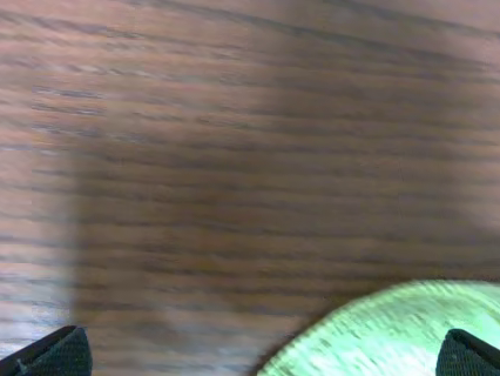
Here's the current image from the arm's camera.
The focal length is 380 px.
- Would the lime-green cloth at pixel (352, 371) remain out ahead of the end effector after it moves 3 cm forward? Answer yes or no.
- no
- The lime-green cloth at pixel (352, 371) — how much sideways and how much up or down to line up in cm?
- right: 2.9 cm, then down: 2.2 cm
